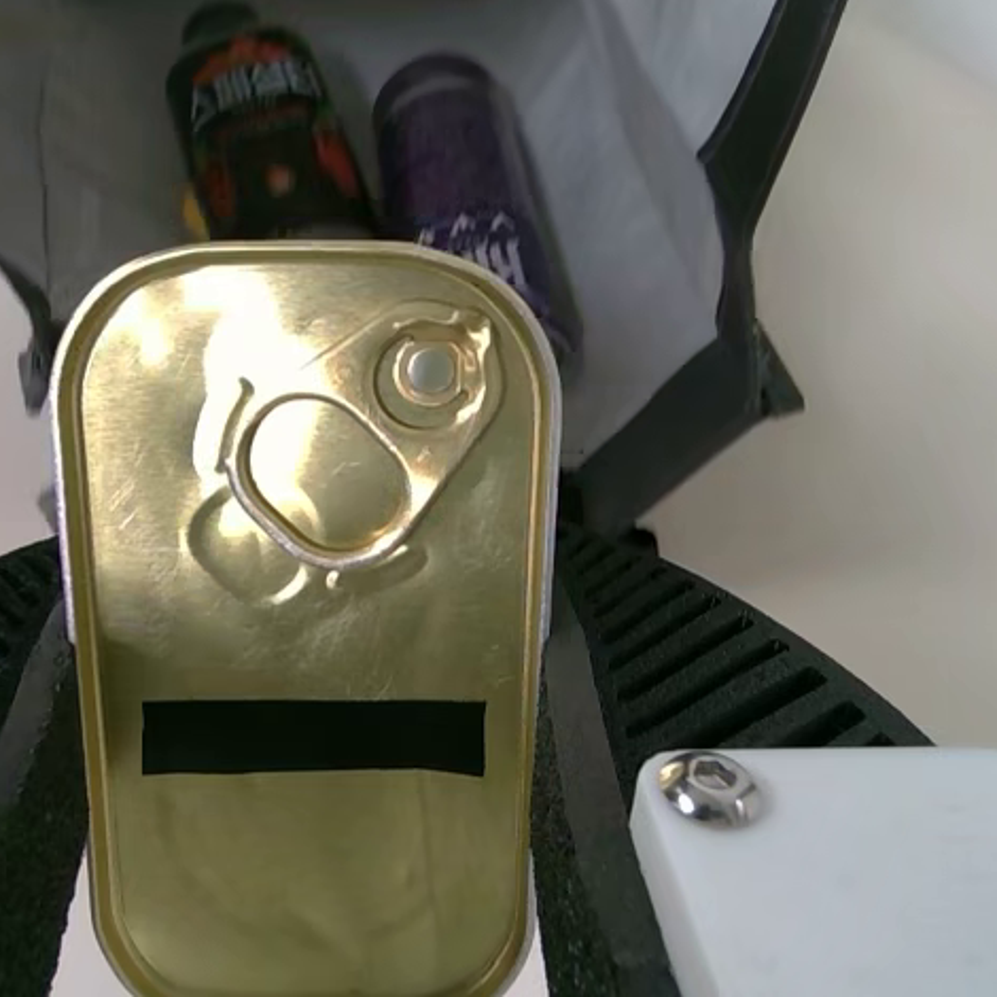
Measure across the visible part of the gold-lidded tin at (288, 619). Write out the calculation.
Actual span ≈ 5.3 cm
Edges: (75, 619), (546, 619)
Span in the image = 546 - 75 = 471 px
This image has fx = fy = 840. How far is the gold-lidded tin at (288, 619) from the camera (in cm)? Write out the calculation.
Distance from the camera = focal length × actual span / span in the image = 840 × 5.3 / 471 = 9.5 cm
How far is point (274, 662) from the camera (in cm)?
9.5
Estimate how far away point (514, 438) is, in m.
0.092
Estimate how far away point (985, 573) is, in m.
0.276
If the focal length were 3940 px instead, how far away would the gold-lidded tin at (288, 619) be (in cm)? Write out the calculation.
Distance from the camera = focal length × actual span / span in the image = 3940 × 5.3 / 471 = 44.3 cm
